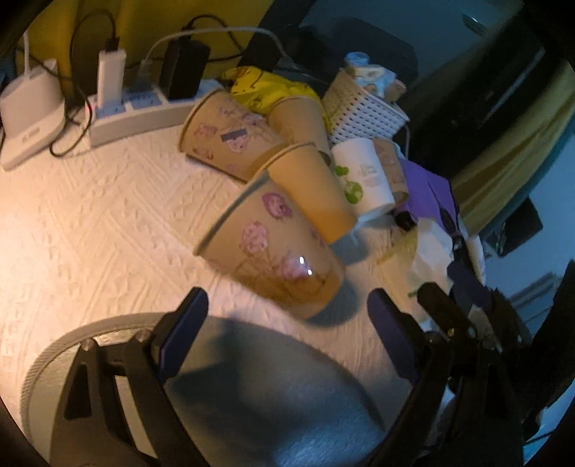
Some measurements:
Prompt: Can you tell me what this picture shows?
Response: A black gripper reaches over a pale wooden table where several paper cups lie near a round grey surface, with cables and a power strip behind them.

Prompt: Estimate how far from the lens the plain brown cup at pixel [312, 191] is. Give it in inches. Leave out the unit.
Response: 6

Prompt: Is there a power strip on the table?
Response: Yes, there is a white power strip near the top left.

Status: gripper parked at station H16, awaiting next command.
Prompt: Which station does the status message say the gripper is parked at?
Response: Station H16

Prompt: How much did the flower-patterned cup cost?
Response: Can't tell from a photo

